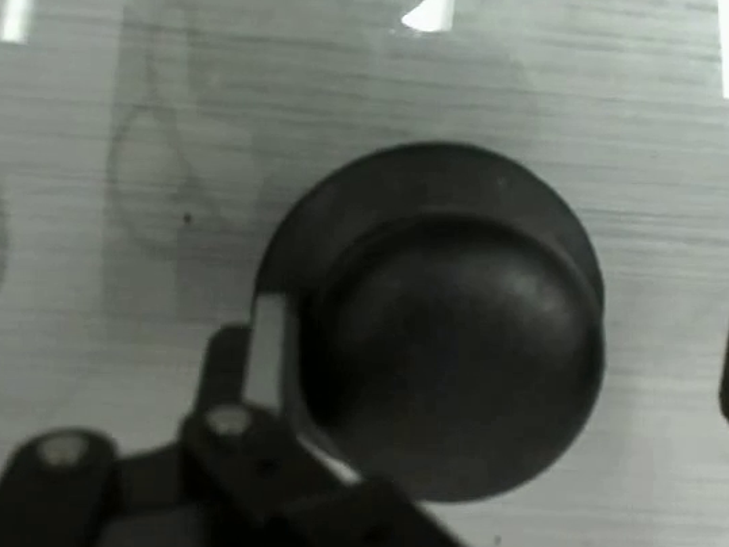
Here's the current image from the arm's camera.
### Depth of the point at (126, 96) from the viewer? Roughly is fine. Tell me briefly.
193mm or so.

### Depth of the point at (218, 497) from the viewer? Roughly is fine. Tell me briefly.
114mm or so.

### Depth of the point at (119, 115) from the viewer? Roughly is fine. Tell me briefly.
194mm or so.

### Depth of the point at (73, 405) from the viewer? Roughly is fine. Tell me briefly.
209mm or so.

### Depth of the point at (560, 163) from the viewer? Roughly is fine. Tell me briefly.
205mm or so.

